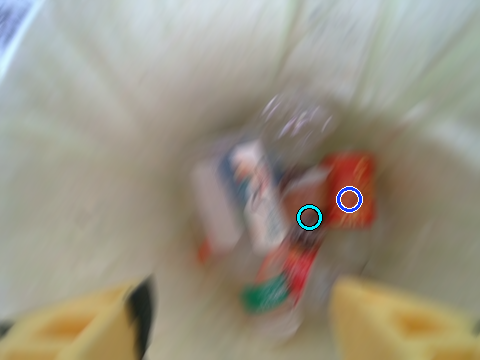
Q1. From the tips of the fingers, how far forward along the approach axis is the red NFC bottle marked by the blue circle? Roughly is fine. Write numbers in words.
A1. Eight inches

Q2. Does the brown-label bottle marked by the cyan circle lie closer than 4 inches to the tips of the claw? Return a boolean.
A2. False

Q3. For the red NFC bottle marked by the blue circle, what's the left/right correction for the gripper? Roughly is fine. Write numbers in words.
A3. Right by five inches

